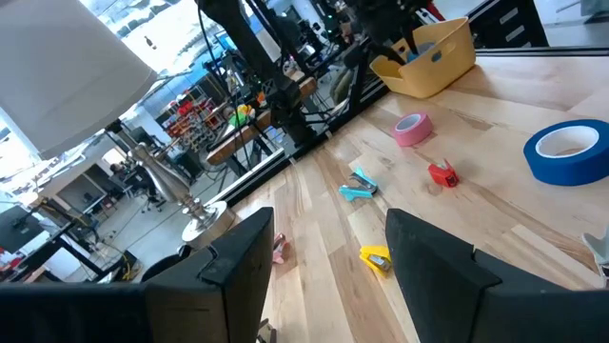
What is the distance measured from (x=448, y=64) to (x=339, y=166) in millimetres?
279

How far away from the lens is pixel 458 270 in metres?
0.066

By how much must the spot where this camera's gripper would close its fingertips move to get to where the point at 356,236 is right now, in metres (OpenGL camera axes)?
(0.052, -0.059, -0.276)

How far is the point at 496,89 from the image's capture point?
1.598 ft

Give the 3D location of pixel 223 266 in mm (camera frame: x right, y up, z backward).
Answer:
(-18, -20, -66)

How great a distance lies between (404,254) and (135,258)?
3904 millimetres

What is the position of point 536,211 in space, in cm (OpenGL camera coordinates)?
(20.0, -3.2, -26.5)

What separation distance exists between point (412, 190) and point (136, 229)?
4369 millimetres

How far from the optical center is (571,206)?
0.249 meters

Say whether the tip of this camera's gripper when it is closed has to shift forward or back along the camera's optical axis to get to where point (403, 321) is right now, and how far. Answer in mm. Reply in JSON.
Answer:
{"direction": "forward", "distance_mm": 148}

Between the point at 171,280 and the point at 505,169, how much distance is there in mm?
367

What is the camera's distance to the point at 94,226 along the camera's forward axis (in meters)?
3.835

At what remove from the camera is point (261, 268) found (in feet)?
0.260

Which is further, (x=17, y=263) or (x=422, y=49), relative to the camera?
(x=17, y=263)

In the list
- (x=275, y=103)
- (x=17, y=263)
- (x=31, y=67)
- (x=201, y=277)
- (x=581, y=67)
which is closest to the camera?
(x=201, y=277)

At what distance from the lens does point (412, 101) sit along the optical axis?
25.50 inches

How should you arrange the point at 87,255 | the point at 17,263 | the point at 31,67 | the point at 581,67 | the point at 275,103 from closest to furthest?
the point at 581,67 → the point at 31,67 → the point at 275,103 → the point at 17,263 → the point at 87,255

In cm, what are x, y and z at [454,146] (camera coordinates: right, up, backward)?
(20.6, 3.9, -42.9)

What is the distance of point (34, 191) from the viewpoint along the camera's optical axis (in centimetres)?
348.7

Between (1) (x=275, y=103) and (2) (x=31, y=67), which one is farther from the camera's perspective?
(1) (x=275, y=103)

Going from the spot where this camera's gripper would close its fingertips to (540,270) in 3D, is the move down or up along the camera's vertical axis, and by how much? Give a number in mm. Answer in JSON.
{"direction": "down", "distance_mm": 51}

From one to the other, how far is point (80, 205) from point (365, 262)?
449.6 centimetres

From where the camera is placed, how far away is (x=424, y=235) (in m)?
0.082

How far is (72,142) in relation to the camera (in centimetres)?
52.8

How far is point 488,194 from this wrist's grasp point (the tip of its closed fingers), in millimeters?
272

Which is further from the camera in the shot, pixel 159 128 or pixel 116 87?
pixel 159 128

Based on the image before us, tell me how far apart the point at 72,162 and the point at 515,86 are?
14.868 ft
